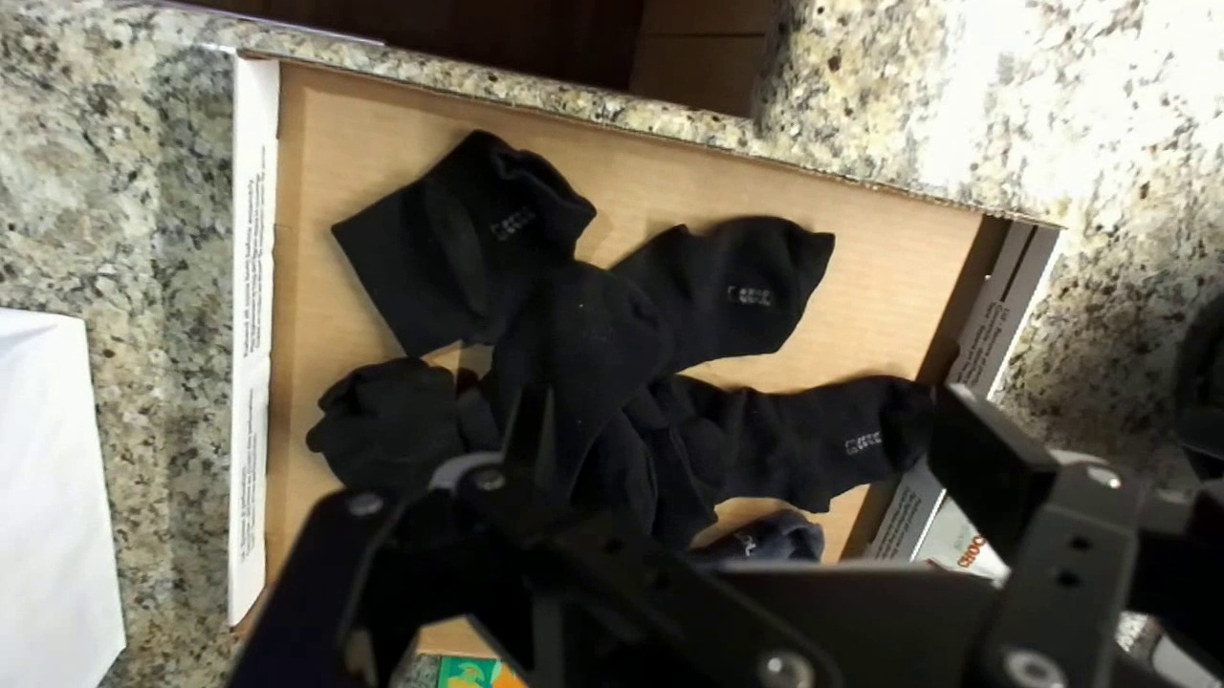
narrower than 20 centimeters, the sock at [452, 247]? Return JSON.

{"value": true}

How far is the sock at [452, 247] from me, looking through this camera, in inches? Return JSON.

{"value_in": 14.2}

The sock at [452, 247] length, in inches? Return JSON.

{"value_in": 4.7}

